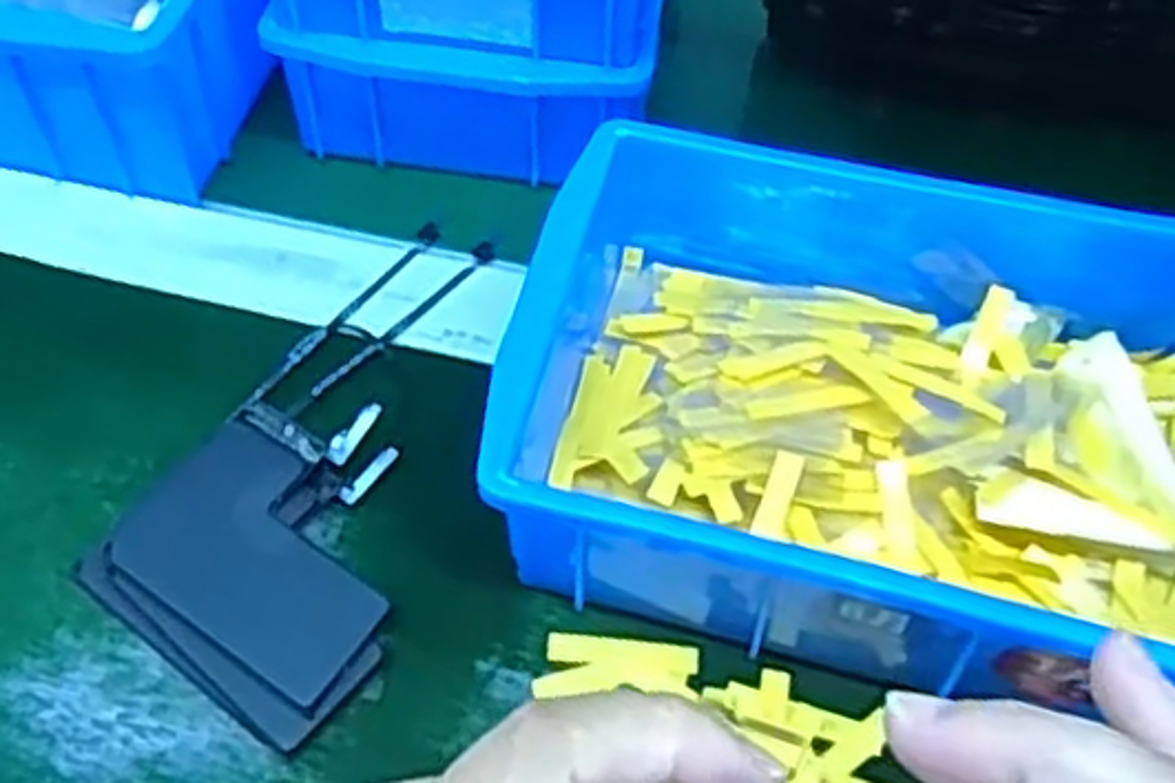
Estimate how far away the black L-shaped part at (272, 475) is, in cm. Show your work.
Edges: (117, 618), (492, 247)
Actual span ~ 15.9 cm
Span in the image = sqrt((492 - 117)**2 + (618 - 247)**2) = 528 px
Focal length ~ 1280 px
Depth = focal length * actual span / span in the image = 1280 * 15.9 / 528 = 38.5 cm
